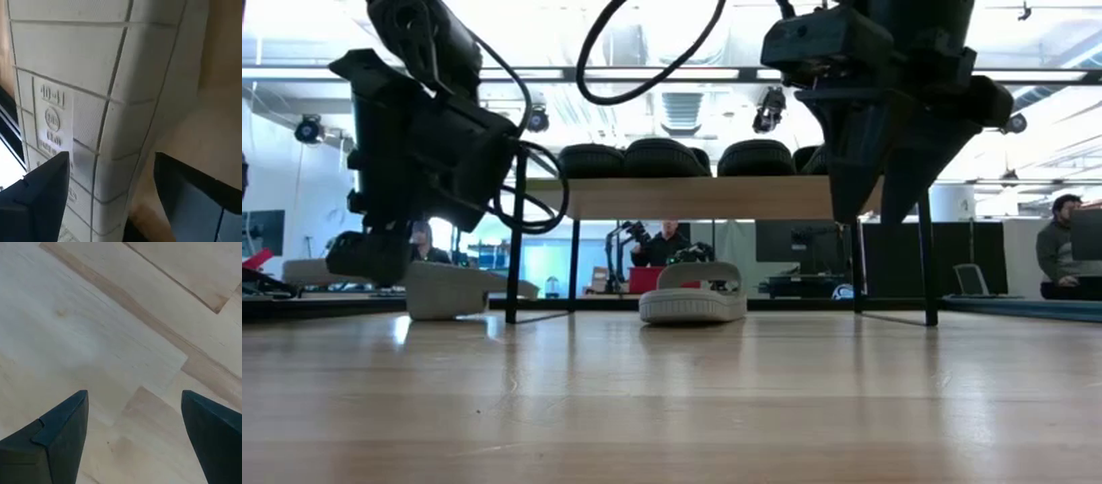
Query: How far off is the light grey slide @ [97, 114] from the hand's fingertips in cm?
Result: 3.0
